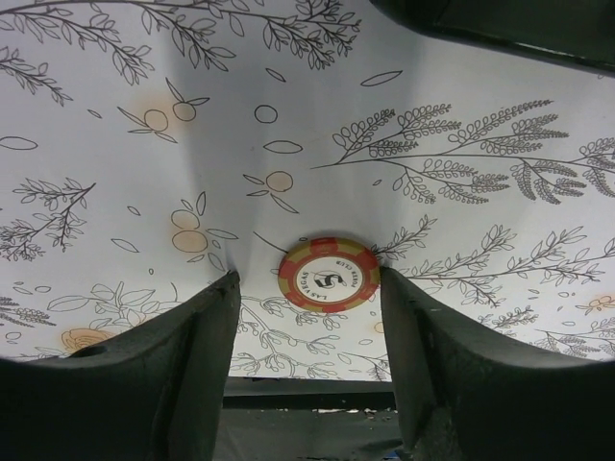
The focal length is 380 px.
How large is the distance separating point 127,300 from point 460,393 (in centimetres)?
13.8

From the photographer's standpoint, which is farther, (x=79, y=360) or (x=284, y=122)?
(x=284, y=122)

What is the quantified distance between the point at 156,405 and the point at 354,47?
93 mm

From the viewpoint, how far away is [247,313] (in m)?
0.16

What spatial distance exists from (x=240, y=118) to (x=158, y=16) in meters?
0.03

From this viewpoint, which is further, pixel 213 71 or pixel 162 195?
pixel 162 195

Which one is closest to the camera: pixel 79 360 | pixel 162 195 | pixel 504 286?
pixel 79 360

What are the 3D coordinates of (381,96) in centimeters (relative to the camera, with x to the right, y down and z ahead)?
(1.9, -3.7, 10.4)

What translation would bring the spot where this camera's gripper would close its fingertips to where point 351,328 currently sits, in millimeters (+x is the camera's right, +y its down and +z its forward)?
(19, 25, 24)

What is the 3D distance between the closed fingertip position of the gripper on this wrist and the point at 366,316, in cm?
3.6

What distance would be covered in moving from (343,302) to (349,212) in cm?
4.4

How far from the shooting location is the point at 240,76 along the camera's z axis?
100 millimetres

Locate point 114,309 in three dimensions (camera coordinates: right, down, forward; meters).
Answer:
(-0.086, 0.034, 0.161)

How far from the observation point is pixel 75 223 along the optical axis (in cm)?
13.1

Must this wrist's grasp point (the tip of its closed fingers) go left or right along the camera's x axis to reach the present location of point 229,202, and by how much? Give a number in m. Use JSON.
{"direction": "left", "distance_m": 0.026}

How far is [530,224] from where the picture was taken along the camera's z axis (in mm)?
135

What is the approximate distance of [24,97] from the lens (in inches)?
4.03

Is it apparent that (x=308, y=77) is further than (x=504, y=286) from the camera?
No

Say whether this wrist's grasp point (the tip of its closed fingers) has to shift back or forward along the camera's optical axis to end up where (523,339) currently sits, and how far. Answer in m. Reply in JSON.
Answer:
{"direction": "forward", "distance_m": 0.032}

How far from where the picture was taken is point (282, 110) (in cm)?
10.6

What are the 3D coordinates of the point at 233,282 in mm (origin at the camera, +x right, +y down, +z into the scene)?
(-29, 19, 137)

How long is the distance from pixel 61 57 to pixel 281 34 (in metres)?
0.06

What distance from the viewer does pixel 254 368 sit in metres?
0.19

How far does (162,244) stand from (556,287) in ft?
0.53

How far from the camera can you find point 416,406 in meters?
0.10

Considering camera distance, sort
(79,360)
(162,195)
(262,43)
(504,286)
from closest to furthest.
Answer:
(79,360) < (262,43) < (162,195) < (504,286)

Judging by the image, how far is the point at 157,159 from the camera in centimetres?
11.6
